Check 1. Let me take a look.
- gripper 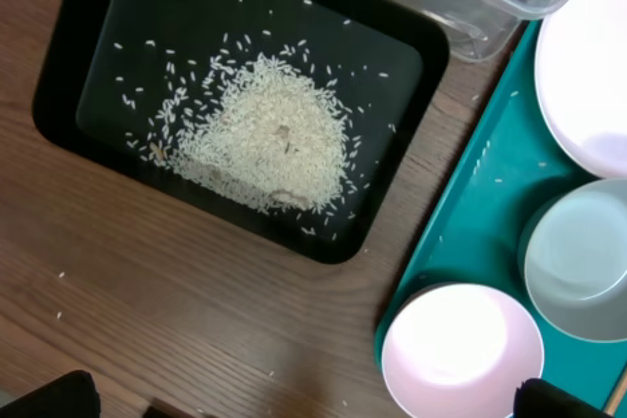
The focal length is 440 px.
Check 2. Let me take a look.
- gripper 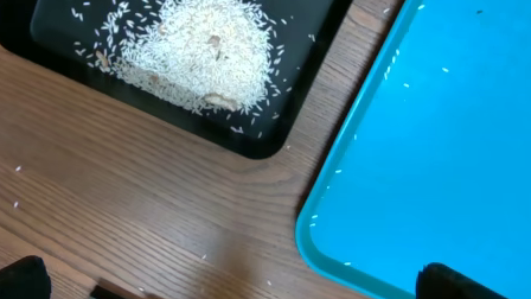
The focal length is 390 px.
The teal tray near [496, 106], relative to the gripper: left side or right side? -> right
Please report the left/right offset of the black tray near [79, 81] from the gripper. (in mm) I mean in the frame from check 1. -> left by 184
